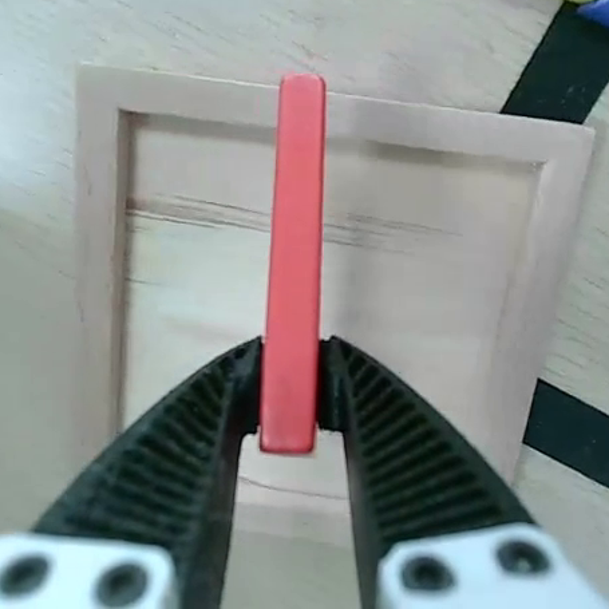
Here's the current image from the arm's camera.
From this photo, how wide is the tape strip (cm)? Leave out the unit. 1.8
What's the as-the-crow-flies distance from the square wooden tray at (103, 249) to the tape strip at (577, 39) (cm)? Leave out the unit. 13.0
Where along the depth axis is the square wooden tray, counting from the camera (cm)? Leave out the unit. 16.5
